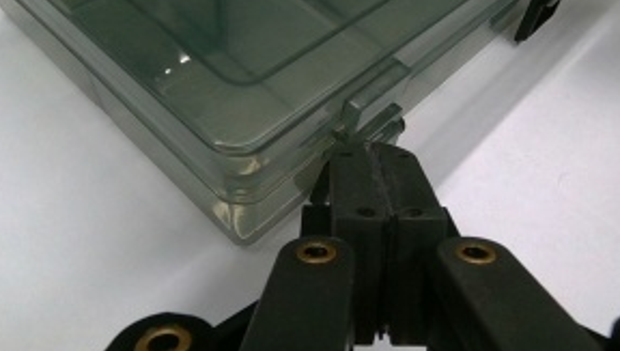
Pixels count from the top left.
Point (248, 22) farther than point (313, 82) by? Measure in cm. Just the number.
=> 4.5
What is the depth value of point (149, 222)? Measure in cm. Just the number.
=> 13.4
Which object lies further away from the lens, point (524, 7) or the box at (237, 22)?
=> point (524, 7)
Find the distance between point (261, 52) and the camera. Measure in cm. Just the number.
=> 15.3
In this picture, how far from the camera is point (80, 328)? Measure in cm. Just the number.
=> 11.8
